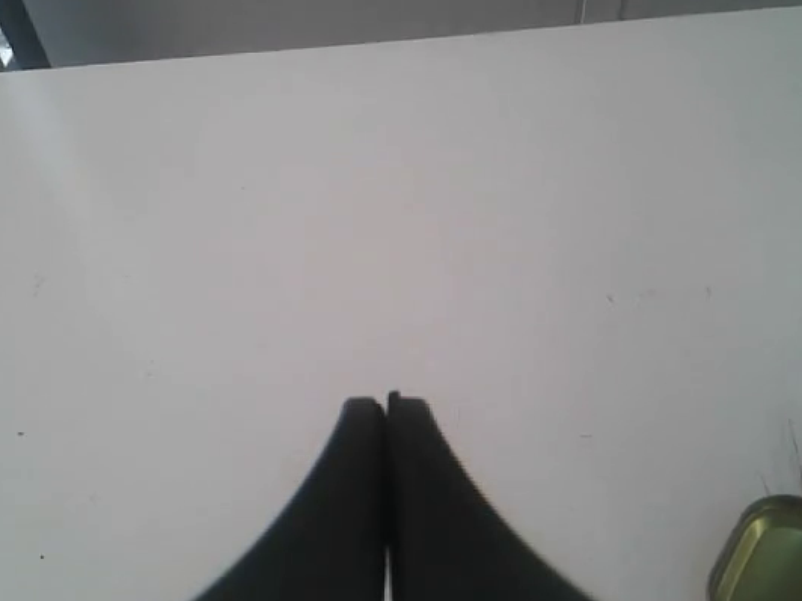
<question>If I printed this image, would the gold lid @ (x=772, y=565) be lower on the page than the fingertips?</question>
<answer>yes</answer>
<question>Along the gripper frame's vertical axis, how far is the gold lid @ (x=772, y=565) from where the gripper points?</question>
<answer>down: 16.1 cm</answer>
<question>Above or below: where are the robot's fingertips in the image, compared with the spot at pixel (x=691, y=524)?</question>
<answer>above</answer>
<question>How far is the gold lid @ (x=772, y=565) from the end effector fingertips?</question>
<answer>approx. 27.4 cm</answer>
